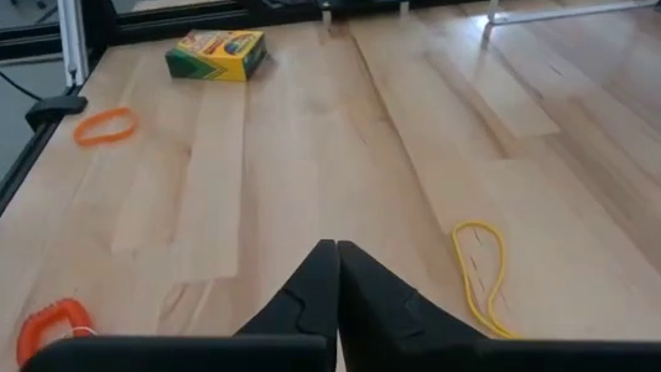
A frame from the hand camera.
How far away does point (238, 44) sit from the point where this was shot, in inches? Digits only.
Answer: 17.9
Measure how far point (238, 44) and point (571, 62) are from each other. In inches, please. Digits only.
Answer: 14.2
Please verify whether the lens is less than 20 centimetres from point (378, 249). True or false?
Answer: False.
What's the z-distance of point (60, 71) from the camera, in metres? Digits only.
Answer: 0.526
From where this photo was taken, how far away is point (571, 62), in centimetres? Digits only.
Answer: 43.9
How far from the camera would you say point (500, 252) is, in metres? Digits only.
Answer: 0.263
